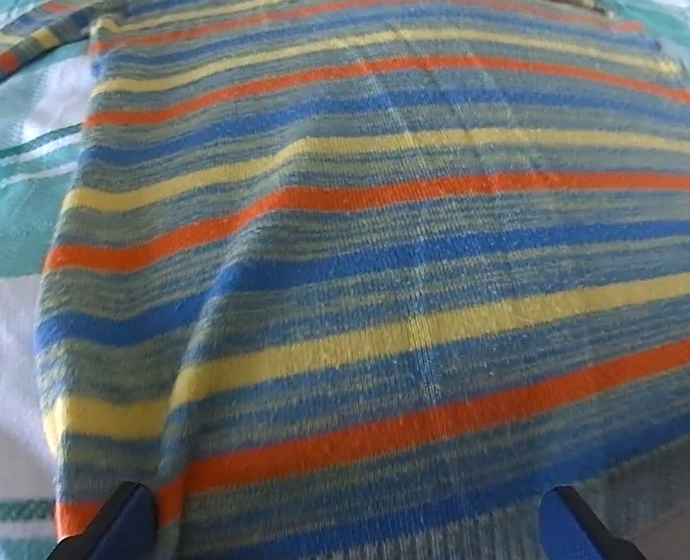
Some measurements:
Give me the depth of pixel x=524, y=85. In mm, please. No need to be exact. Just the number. 201
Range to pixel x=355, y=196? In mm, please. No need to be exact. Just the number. 152
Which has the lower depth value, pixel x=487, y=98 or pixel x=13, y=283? pixel x=13, y=283
